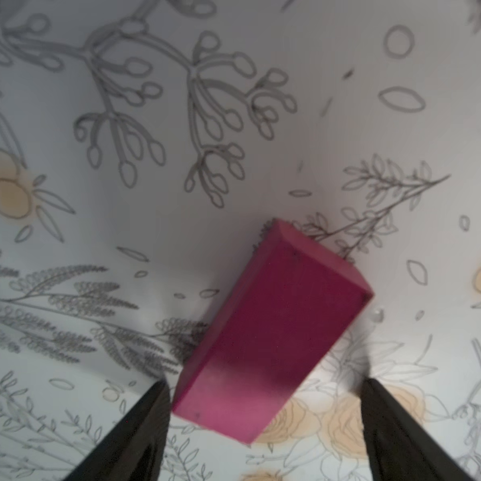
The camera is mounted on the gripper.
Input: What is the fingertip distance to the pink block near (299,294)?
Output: 4.8 centimeters
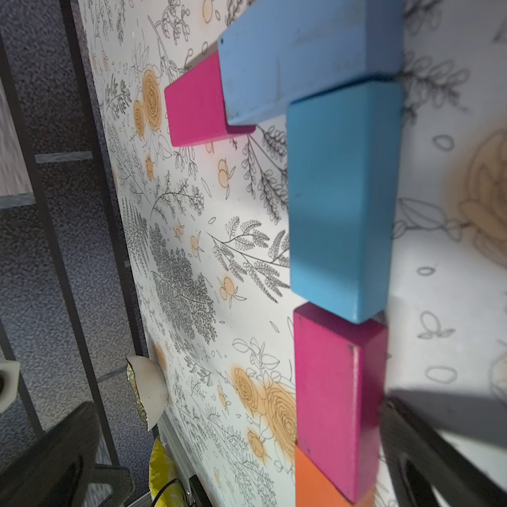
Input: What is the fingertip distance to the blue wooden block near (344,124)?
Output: 8.9 centimeters
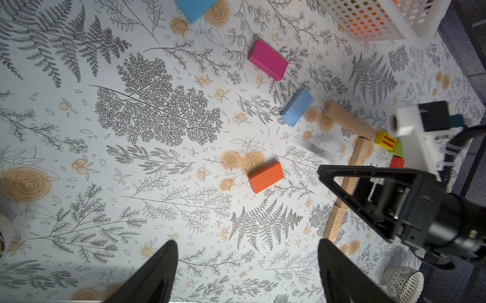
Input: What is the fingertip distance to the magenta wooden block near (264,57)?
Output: 24.4 centimeters
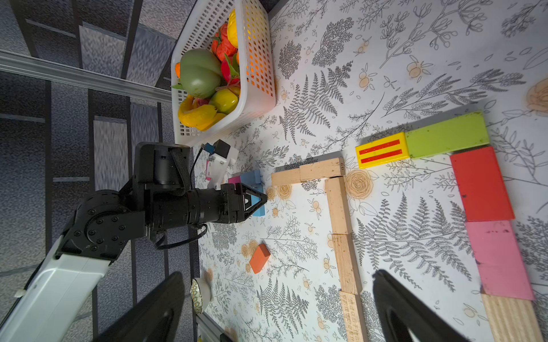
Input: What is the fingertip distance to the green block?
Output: 21.4 centimeters
